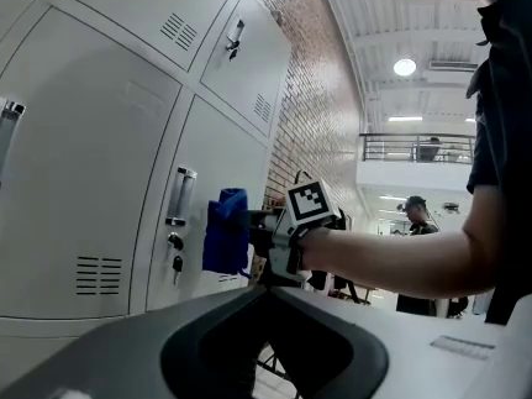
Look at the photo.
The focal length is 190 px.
Prompt: I'm about to grab the cloth. How wide is it?
Response: 0.078 m

Prompt: What's the real length of the cloth, longest dimension?
Response: 0.161 m

Prompt: What's the depth of the cloth in this frame?
Response: 0.334 m

Prompt: Measure the straight-line distance from the door handle located at [180, 195] to the cloth located at [225, 232].
Response: 0.106 m

